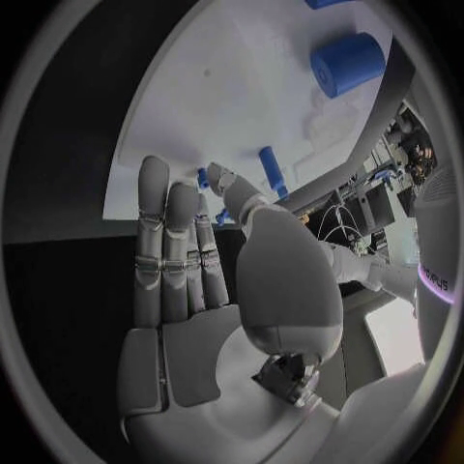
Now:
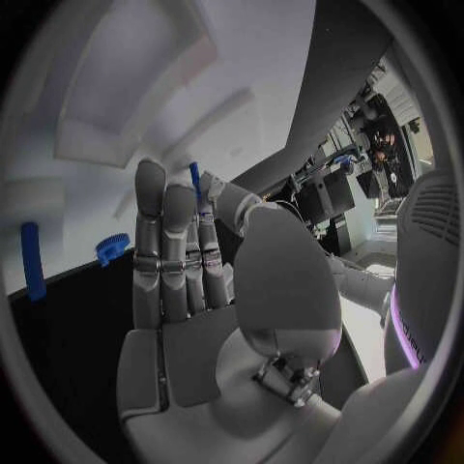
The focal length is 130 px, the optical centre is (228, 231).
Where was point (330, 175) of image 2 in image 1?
[371, 190]
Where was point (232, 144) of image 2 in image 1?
[330, 150]
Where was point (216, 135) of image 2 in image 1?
[329, 144]
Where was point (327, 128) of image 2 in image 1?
[372, 145]
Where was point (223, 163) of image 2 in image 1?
[320, 162]
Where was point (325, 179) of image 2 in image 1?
[367, 194]
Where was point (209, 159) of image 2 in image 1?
[318, 156]
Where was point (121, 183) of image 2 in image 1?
[287, 152]
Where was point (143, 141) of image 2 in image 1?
[311, 135]
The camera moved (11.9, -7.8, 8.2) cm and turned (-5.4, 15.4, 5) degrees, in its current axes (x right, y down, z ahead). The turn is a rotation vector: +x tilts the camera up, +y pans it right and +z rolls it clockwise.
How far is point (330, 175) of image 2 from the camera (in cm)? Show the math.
In image 1: (371, 190)
Lens distortion: too large to triangulate
Depth: about 87.4 cm
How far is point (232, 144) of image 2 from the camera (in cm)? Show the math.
In image 1: (330, 150)
Lens distortion: too large to triangulate
Depth: about 12.4 cm
